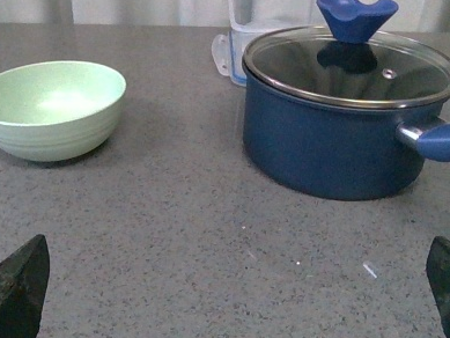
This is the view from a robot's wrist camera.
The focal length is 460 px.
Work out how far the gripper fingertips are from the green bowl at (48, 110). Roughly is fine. Distance from the claw tips to the green bowl at (48, 110) is estimated at 16 inches.
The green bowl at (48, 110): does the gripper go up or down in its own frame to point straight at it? In gripper coordinates, pointing straight at the green bowl at (48, 110) requires the gripper to move down.
